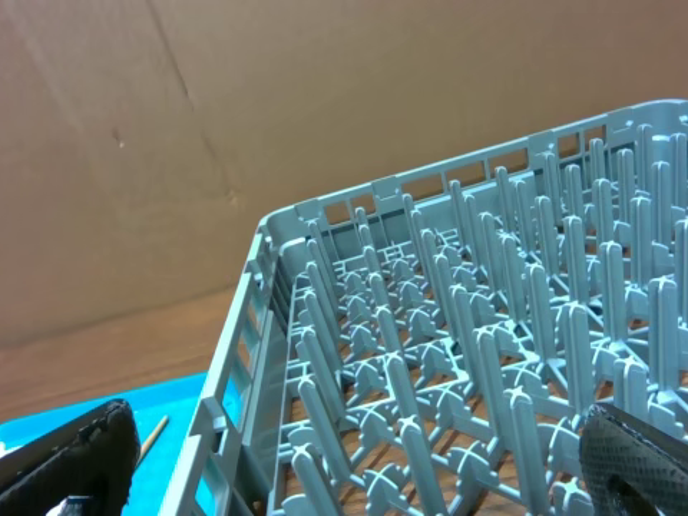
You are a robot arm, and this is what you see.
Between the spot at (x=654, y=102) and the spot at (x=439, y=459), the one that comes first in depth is the spot at (x=439, y=459).
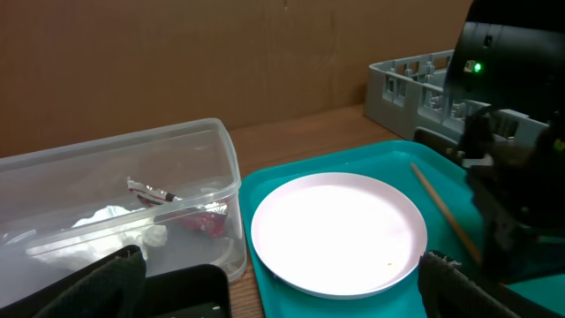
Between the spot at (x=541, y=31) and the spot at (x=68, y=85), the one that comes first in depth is the spot at (x=541, y=31).
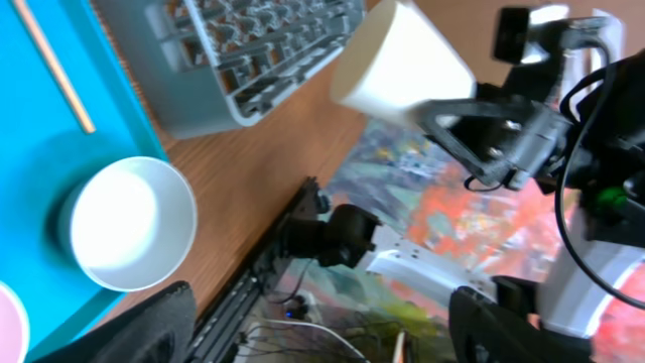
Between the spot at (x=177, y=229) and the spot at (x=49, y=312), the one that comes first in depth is the spot at (x=49, y=312).
